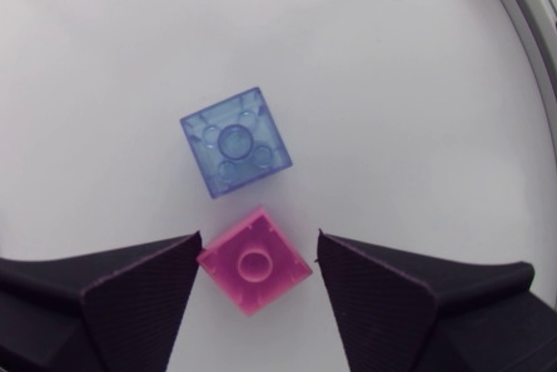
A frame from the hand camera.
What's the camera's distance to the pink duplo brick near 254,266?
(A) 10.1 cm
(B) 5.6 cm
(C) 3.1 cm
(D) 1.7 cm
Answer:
A
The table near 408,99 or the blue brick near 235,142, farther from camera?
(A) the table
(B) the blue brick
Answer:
A
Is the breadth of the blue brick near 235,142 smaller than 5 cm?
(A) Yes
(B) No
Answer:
A
